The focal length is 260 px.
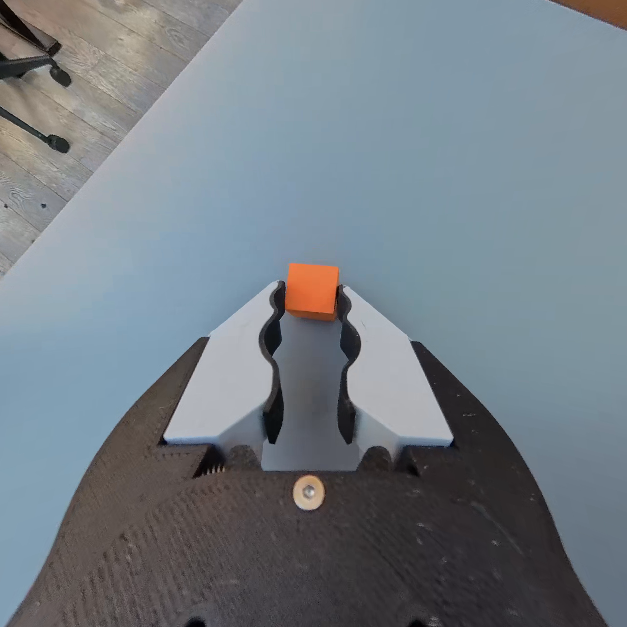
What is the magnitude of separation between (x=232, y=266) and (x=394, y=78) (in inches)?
6.92

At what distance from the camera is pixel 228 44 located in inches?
7.90

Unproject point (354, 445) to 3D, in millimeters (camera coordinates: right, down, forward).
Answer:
(23, 75, 149)

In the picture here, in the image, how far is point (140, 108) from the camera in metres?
1.187

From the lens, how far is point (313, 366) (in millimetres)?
158

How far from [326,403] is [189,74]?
25.8 cm

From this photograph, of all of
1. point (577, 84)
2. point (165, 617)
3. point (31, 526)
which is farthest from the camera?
point (577, 84)

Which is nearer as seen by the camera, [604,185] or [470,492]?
[470,492]

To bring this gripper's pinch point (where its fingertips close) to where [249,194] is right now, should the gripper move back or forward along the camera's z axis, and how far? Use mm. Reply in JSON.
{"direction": "forward", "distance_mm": 27}

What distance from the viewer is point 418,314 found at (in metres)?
0.159

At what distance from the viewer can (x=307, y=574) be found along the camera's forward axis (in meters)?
0.041

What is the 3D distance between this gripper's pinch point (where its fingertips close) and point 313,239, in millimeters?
38

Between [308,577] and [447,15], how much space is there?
31.5 cm

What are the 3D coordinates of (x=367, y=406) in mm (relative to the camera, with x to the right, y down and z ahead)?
(15, 25, 71)

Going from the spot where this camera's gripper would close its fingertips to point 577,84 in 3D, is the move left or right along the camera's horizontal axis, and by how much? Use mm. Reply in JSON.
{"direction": "right", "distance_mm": 176}

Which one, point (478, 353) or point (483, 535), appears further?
point (478, 353)

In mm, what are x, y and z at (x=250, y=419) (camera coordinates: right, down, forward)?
(-16, 27, 68)

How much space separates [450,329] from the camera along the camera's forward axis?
156 mm

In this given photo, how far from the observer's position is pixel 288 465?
0.489ft

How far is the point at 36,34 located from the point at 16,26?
10.4cm

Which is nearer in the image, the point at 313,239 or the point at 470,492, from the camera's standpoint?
the point at 470,492

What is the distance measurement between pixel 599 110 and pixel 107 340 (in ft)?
1.153

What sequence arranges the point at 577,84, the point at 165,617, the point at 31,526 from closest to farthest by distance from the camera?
the point at 165,617 → the point at 31,526 → the point at 577,84

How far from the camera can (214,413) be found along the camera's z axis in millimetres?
69

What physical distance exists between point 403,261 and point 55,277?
231 mm

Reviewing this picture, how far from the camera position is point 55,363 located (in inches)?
6.58

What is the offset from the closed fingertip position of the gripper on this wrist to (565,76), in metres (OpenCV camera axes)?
(0.170, -0.145, 0.025)
